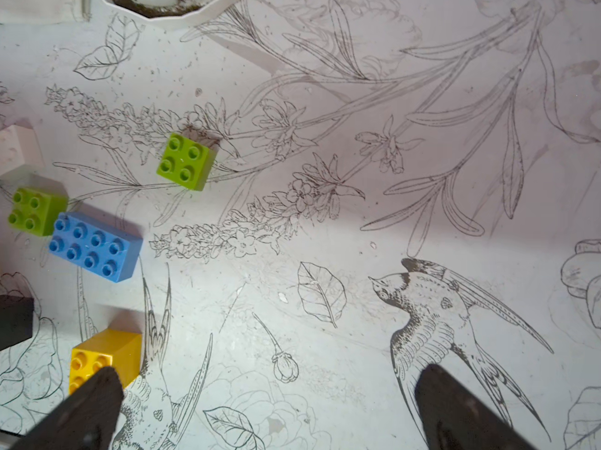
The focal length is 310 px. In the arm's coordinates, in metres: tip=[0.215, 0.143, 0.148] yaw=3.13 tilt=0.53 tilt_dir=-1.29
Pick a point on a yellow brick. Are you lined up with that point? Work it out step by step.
Yellow brick: at (111, 348)
Spot straight below the gripper: (300, 289)
Offset right in the picture ≈ -0.134 m
Offset up in the picture ≈ -0.039 m
Picture right, in the arm's axes = (cos(yaw), sin(yaw)) = (cos(3.13), sin(3.13)) = (-1.000, 0.012)
Picture up, in the arm's axes = (-sin(yaw), cos(yaw)) = (-0.012, -1.000)
Move = offset right × picture right + offset up × picture up = -0.134 × (-1.000, 0.012) + (-0.039) × (-0.012, -1.000) = (0.134, 0.037) m
New position = tip + move = (0.215, 0.143) + (0.134, 0.037) = (0.349, 0.180) m
Distance to move = √(0.134² + 0.037²) = 0.139 m
Lined up (within 0.02 m)? 0.139 ≥ 0.02, so no
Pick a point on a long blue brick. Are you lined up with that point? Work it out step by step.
Long blue brick: at (102, 249)
Spot straight below the gripper: (300, 289)
Offset right in the picture ≈ -0.150 m
Offset up in the picture ≈ 0.026 m
Picture right, in the arm's axes = (cos(yaw), sin(yaw)) = (cos(3.13), sin(3.13)) = (-1.000, 0.012)
Picture up, in the arm's axes = (-sin(yaw), cos(yaw)) = (-0.012, -1.000)
Move = offset right × picture right + offset up × picture up = -0.150 × (-1.000, 0.012) + 0.026 × (-0.012, -1.000) = (0.150, -0.028) m
New position = tip + move = (0.215, 0.143) + (0.150, -0.028) = (0.365, 0.115) m
Distance to move = √(0.150² + (-0.028)²) = 0.153 m
Lined up (within 0.02 m)? 0.153 ≥ 0.02, so no
